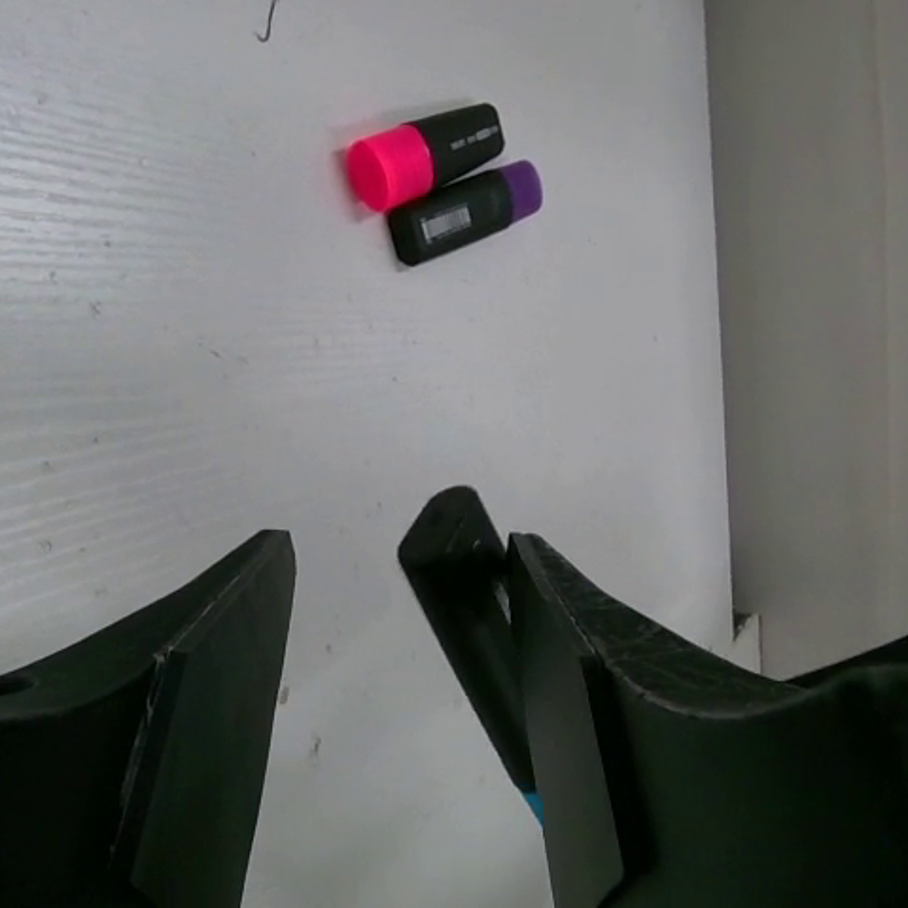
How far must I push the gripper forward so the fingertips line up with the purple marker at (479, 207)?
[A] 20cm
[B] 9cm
A
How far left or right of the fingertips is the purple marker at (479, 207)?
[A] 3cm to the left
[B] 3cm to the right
B
